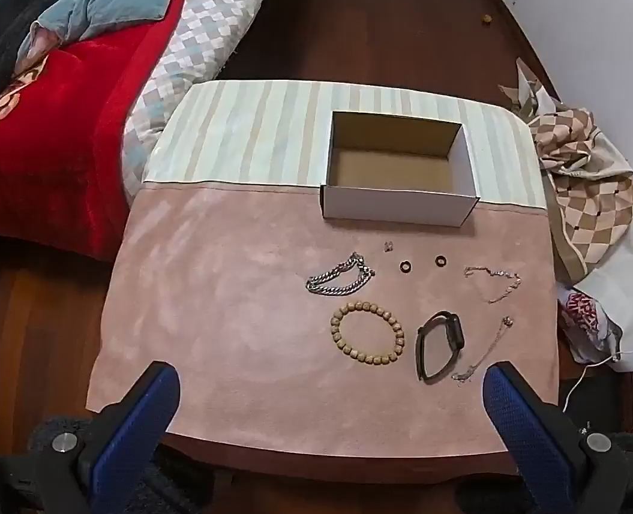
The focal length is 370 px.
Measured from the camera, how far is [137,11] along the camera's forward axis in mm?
585

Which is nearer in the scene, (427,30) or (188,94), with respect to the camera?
(188,94)

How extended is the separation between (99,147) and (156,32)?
300 mm

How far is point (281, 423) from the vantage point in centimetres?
36.0

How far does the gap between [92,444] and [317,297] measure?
357 mm

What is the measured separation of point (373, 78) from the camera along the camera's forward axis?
1224 mm

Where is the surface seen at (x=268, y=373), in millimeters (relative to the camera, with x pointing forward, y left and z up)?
(383, 52, -126)

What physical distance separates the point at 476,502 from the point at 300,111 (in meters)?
0.731

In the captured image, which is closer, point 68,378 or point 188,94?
point 188,94

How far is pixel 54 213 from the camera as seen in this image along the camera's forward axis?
592mm

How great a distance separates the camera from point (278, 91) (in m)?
0.560

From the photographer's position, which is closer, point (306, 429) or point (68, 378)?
point (306, 429)

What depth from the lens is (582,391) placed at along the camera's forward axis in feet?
2.378

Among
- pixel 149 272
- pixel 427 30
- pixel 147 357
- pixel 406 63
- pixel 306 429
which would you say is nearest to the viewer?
pixel 306 429

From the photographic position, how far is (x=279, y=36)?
1347 mm

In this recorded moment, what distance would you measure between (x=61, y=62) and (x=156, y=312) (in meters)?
0.622

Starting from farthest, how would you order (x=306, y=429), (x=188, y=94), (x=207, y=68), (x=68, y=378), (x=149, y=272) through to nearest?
1. (x=68, y=378)
2. (x=207, y=68)
3. (x=188, y=94)
4. (x=149, y=272)
5. (x=306, y=429)

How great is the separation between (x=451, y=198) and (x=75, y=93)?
2.074 feet

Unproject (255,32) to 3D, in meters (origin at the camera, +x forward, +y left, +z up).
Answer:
(1.364, 0.270, 0.970)

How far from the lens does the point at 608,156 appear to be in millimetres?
744

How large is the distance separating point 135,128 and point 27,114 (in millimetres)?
279

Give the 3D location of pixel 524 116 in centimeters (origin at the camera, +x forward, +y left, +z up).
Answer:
(87.3, -58.8, 40.3)

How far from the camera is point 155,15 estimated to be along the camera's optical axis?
0.598 metres
